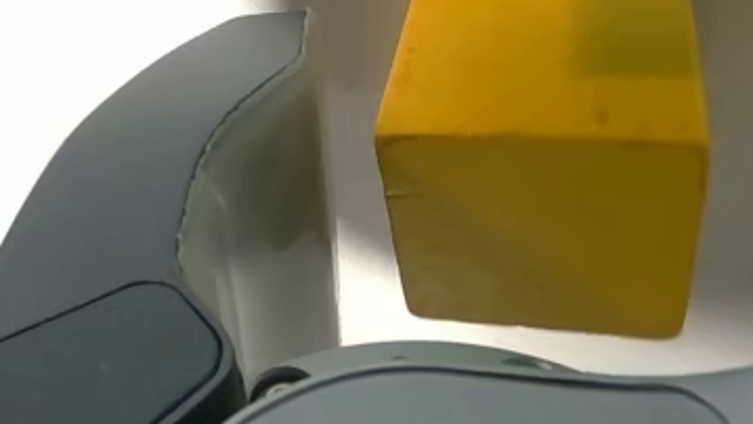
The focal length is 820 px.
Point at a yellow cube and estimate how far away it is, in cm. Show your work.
Location: (542, 120)
Edge pixels: (378, 149), (707, 149)
Span in pixels = 707 − 378 = 329 px
Physical span ≈ 3.8 cm
Depth = focal length × physical span / span in pixels = 820 × 3.8 / 329 = 9.5 cm
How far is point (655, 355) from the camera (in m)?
0.18
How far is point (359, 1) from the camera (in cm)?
14.3
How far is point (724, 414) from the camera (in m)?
0.06
